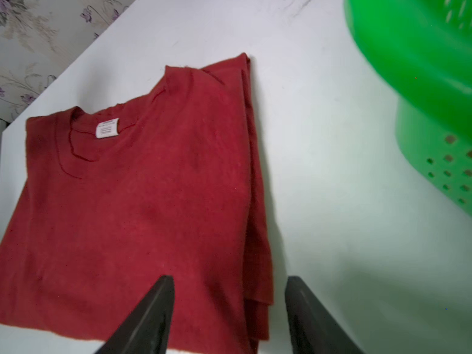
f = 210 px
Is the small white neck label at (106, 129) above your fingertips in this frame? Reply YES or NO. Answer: YES.
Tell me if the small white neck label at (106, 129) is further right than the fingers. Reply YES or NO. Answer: NO.
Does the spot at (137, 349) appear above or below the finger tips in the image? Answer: In the image, the spot at (137, 349) is below the finger tips.
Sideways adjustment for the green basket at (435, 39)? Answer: Just about 0.052 meters to the right.
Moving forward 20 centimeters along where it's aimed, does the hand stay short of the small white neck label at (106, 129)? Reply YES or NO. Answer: NO.
